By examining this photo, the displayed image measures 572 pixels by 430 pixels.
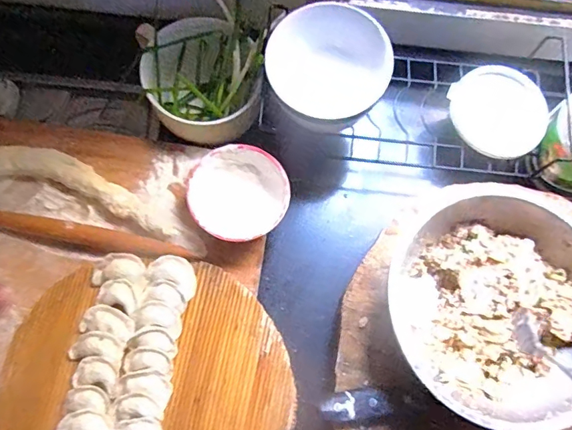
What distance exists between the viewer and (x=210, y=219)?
0.523m

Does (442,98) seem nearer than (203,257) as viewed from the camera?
No

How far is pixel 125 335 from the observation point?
20.15 inches

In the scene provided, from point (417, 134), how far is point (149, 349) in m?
0.423

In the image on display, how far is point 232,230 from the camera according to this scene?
1.721ft

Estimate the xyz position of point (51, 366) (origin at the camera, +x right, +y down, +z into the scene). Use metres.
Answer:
(-0.265, 0.172, 0.518)

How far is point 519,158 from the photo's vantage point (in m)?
0.592

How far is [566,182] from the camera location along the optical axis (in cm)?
58.8

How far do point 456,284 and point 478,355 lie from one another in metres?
0.078

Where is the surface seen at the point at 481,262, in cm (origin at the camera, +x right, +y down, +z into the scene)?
(21.1, 5.2, 48.8)

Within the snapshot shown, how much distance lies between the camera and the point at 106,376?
1.642 ft

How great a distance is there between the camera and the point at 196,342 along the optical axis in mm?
522

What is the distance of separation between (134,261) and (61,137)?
0.259 metres

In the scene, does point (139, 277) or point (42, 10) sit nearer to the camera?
point (139, 277)

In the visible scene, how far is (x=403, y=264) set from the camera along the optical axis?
0.504 metres

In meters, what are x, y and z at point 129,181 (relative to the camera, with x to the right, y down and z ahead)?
(-0.196, -0.040, 0.587)

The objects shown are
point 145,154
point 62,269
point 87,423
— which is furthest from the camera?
point 145,154

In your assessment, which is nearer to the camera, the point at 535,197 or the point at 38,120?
the point at 535,197

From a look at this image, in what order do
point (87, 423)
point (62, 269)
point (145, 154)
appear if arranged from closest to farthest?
point (87, 423), point (62, 269), point (145, 154)

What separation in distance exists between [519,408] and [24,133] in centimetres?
69.6

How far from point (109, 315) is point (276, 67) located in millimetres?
334

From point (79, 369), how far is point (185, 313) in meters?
0.128

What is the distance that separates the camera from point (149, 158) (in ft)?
1.975
